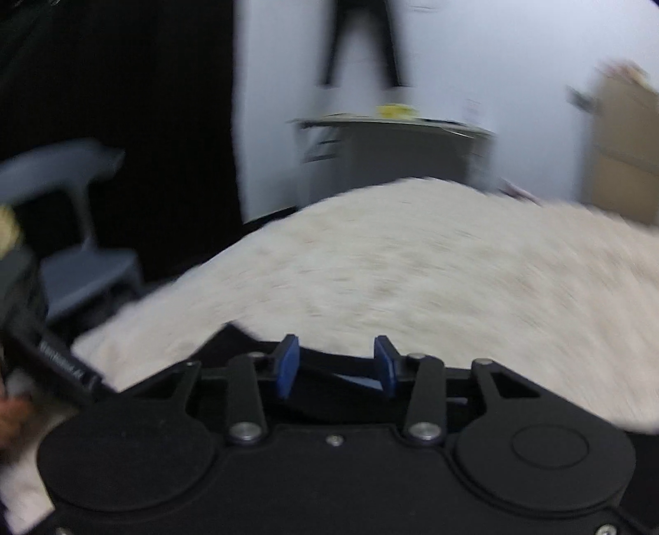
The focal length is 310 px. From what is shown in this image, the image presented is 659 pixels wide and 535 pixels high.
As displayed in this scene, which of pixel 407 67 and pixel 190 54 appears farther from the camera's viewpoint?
pixel 407 67

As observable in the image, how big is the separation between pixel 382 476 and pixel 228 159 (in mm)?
1742

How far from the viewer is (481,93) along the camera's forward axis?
1268mm

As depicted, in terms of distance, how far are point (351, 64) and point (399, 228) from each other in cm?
159.0

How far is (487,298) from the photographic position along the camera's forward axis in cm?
32.6

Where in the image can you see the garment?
(317,387)

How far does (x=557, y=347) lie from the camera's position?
244 mm

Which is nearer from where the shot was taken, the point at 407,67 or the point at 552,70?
the point at 552,70

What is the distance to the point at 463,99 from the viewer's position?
1.333 metres

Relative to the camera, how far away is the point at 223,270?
15.45 inches

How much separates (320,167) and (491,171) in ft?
3.595

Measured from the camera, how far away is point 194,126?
1305 millimetres

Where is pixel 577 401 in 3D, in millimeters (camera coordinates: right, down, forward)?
(202, 109, 181)

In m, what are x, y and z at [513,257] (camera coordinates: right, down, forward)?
(0.258, -0.021, 0.396)

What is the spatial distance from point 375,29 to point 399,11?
0.215 metres

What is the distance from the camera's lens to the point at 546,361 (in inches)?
9.09

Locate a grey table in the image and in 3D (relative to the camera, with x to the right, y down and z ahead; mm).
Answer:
[396, 136], at (339, -772, 1619)

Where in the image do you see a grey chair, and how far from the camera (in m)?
[82, 264], 0.560 m

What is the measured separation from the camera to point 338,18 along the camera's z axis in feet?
4.529
